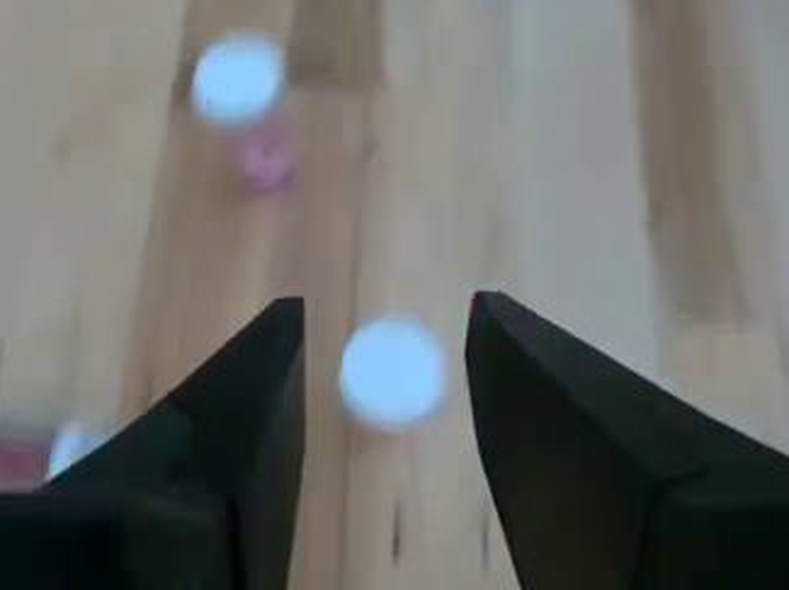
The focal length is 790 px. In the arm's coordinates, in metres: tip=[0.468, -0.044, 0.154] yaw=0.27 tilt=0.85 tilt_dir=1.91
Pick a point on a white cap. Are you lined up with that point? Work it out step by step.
White cap: at (392, 360)
Where the gripper would land, going straight down: (387, 486)
Error right in the image ≈ 0.002 m
Error up in the image ≈ 0.022 m
Image right, in the arm's axes = (cos(yaw), sin(yaw)) = (cos(0.27), sin(0.27)) = (0.964, 0.267)
Image up, in the arm's axes = (-sin(yaw), cos(yaw)) = (-0.267, 0.964)
Move = error right × image right + error up × image up = 0.002 × (0.964, 0.267) + 0.022 × (-0.267, 0.964) = (-0.004, 0.022) m
Target = tip + move = (0.468, -0.044) + (-0.004, 0.022) = (0.464, -0.022) m
Length of the move = √((-0.004)² + 0.022²) = 0.022 m
Lined up (within 0.02 m)? 0.022 ≥ 0.02, so no
